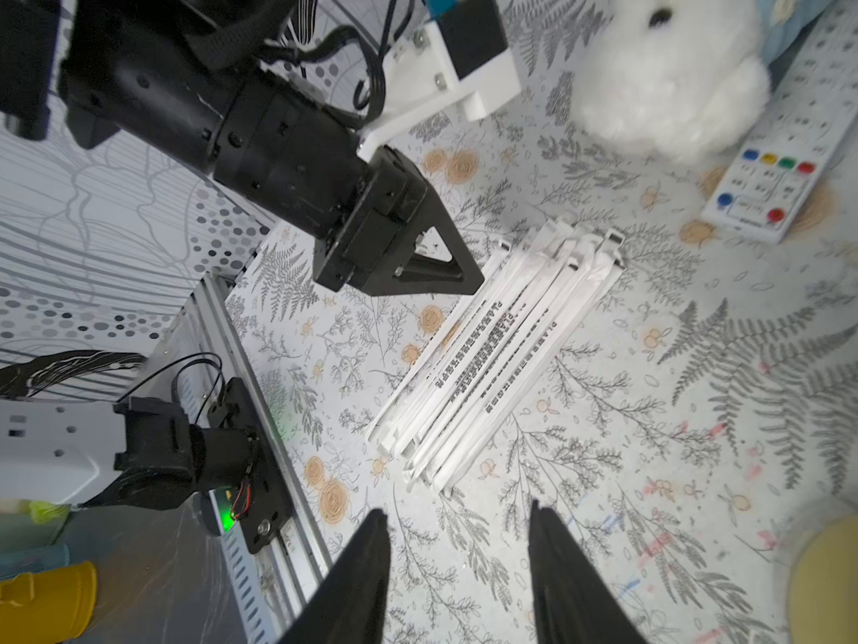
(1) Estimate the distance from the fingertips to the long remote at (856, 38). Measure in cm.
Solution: About 36.2 cm.
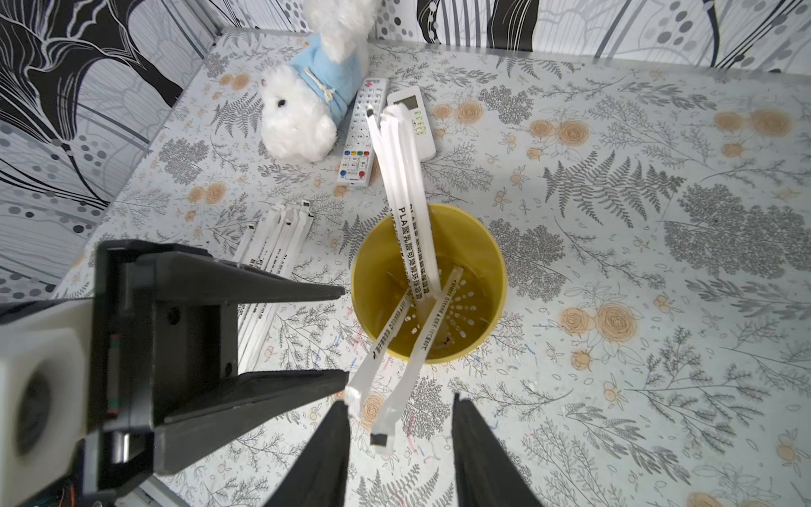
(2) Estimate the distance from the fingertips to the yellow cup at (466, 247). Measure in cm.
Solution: About 18.3 cm.
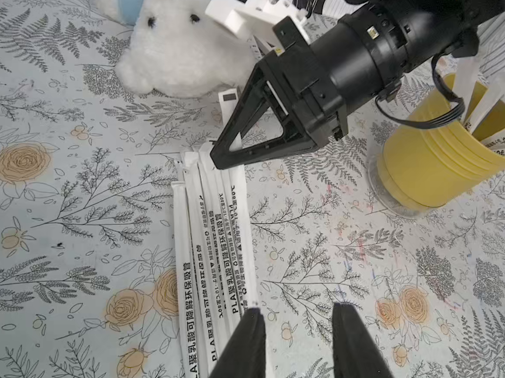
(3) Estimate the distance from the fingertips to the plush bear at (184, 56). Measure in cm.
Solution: About 28.7 cm.
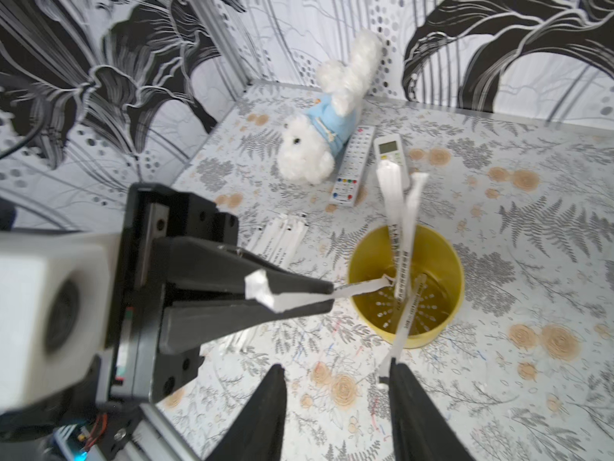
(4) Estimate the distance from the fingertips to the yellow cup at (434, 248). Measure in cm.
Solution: About 22.9 cm.
